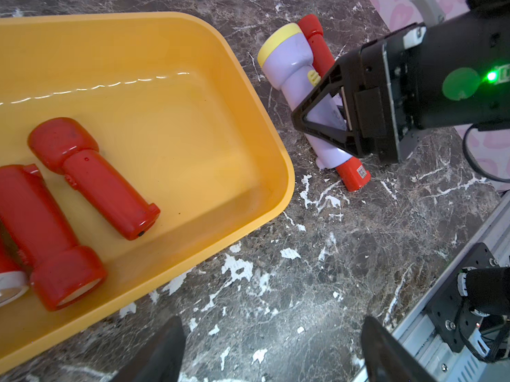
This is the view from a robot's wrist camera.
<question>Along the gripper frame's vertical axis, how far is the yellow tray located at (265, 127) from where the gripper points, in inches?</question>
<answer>up: 1.4 inches</answer>
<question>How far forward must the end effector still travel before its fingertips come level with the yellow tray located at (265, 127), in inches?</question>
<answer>~8.1 inches</answer>
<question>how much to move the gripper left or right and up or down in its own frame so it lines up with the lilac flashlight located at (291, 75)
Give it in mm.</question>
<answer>right: 16 millimeters, up: 85 millimeters</answer>
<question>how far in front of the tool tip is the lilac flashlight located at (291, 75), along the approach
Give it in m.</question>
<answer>~0.161 meters</answer>
